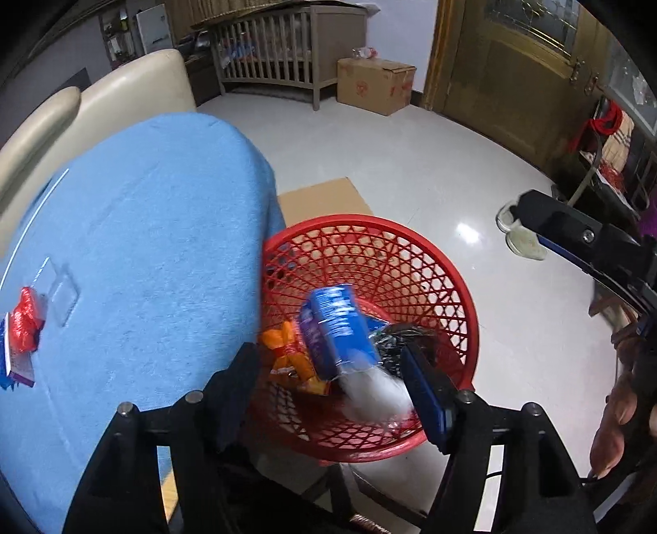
Depth comparison of the carton seen at (375, 84) and the blue toothpaste box seen at (337, 325): the farther is the carton.
The 3D distance between the carton seen at (375, 84) and the orange wrapper seen at (287, 357) comes to 1.817 m.
The blue table seen at (143, 246) lies at a distance from the blue toothpaste box seen at (337, 325) of about 0.202 m.
The surface at (433, 165) has a depth from the camera of 1.218 m.
The distance from the camera to the blue table seen at (143, 246) is 0.197 m.
